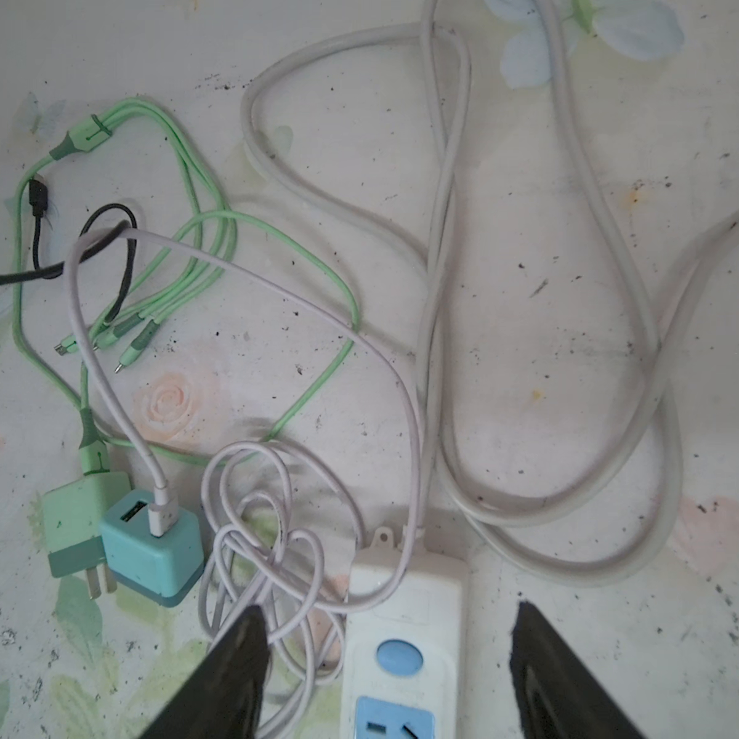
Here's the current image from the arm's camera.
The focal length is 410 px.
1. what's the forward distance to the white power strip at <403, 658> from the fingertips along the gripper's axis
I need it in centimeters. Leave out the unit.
4.8
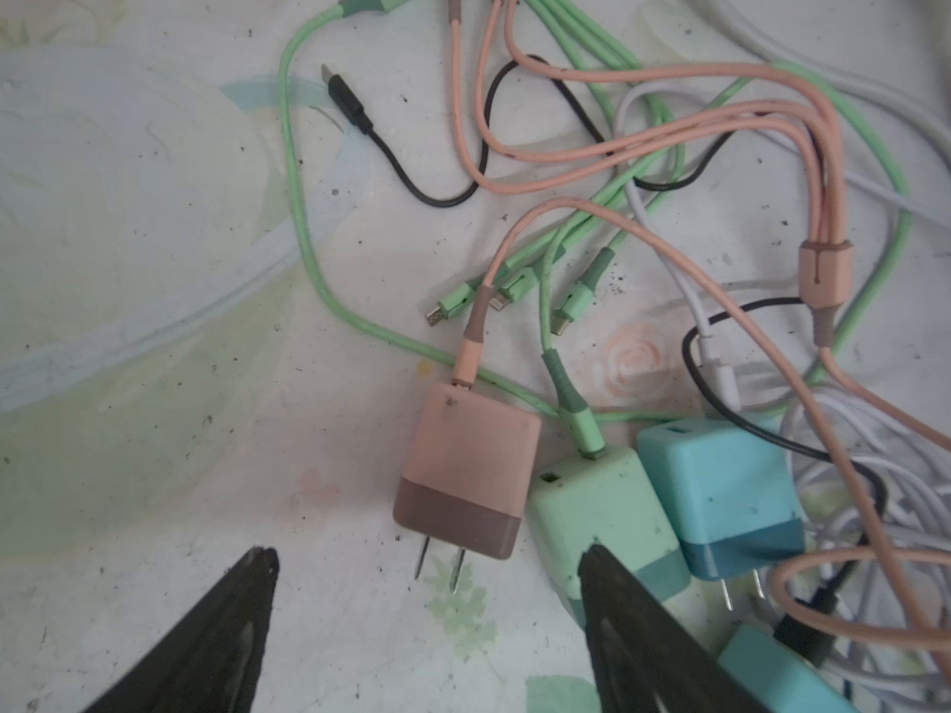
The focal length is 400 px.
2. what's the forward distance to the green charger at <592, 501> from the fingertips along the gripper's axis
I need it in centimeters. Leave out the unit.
3.5
